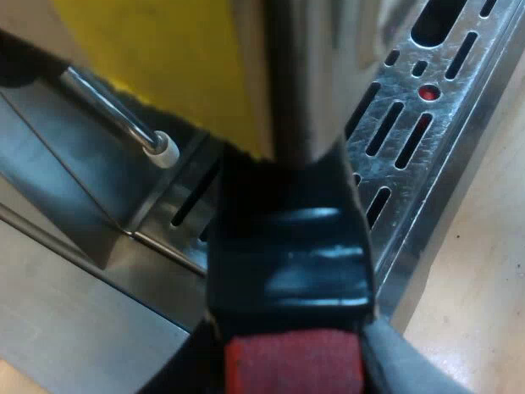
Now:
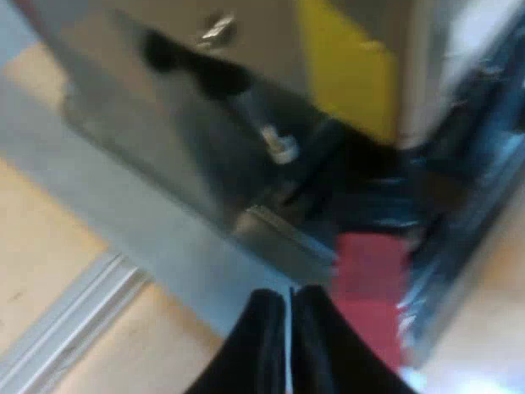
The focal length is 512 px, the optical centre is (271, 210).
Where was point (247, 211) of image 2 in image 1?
[127, 233]
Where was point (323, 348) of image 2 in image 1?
on the gripper
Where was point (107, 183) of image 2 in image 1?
out of view
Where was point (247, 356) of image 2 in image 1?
on the gripper
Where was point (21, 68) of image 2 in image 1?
out of view
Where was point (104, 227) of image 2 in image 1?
out of view
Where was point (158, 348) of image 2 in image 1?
out of view
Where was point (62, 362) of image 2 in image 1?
out of view
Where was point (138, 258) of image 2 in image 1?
out of view
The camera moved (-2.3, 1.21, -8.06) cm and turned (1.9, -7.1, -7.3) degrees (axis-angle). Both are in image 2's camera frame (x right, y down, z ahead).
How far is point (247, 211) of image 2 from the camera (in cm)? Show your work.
Match in image 1: (127, 233)
Lens distortion: small
Corrected for the turn = (127, 233) rotated by (-1.9, 7.1, 7.3) degrees = (190, 235)
Parallax in x = 190 − 247 = -57 px
Pixels from centre = 190 − 271 = -81 px
Depth = (focal length × move right − pixels from centre × move ahead) ÷ parallax = (512 × (-2.3) − (-81) × (-8.06)) ÷ (-57) = (-1177.6 − 652.86) ÷ (-57) = -1830.46 ÷ (-57) = 32.1 cm
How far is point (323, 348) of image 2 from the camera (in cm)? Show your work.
Match in image 1: it moves with the camera, so can't triangulate
Depth ≈ 8.7 cm
